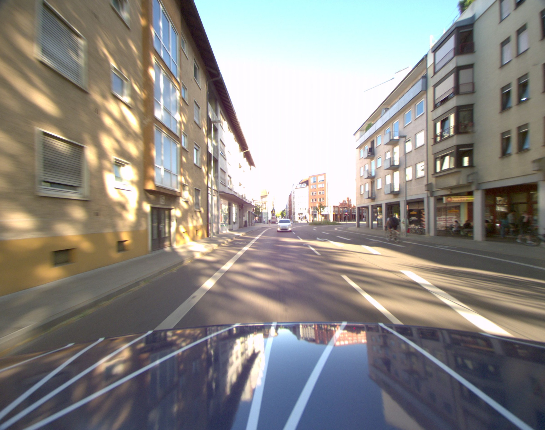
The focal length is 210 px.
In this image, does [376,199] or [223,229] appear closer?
[223,229]

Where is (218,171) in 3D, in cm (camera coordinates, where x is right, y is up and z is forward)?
(-489, 389, 1876)

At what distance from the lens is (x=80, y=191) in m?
5.65

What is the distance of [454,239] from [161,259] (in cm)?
1964

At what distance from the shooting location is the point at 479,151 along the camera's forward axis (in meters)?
13.3

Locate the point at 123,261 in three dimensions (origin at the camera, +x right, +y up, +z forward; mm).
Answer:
(-5085, -1583, 7069)

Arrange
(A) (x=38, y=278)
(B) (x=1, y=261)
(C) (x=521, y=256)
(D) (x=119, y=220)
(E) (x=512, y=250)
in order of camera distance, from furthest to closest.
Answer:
1. (E) (x=512, y=250)
2. (C) (x=521, y=256)
3. (D) (x=119, y=220)
4. (A) (x=38, y=278)
5. (B) (x=1, y=261)

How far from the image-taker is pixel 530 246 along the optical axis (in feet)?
34.2

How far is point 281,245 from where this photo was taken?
12.6 metres

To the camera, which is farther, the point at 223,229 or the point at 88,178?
the point at 223,229

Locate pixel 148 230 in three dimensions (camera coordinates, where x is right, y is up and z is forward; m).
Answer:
(-5.02, -0.64, 8.39)

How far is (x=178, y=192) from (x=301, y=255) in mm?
6853

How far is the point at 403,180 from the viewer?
21299 millimetres

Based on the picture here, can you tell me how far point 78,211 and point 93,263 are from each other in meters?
1.54

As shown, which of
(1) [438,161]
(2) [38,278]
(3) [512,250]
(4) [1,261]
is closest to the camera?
(4) [1,261]

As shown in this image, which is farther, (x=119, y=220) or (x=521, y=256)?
(x=521, y=256)

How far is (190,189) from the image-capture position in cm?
1271

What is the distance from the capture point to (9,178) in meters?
4.12

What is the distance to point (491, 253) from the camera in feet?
32.4

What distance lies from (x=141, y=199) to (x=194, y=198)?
557 centimetres

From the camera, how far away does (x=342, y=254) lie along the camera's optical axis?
8.96m

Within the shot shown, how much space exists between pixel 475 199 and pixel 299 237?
12.2 m

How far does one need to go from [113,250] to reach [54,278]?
1.82 metres
